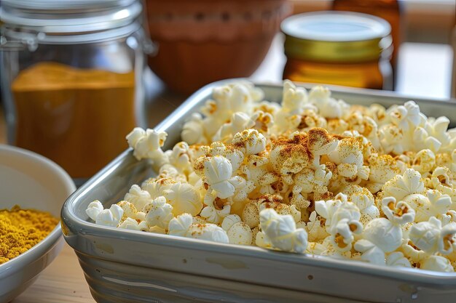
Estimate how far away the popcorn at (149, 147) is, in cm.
48.2
